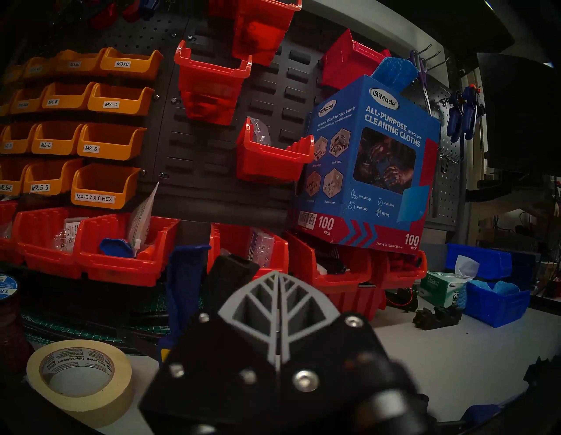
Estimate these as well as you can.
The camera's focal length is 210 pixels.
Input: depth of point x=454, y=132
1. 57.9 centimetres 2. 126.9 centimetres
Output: 1.
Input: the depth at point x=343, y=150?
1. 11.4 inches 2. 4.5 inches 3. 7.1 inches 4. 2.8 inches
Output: 1.
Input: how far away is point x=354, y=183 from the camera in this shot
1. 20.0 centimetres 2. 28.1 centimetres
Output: 2.
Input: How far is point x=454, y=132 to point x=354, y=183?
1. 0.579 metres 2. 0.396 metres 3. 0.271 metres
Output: 1.
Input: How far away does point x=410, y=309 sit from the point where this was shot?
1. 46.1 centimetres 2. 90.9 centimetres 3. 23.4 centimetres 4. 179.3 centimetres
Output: 1.
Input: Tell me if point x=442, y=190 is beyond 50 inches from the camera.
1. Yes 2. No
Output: 2.
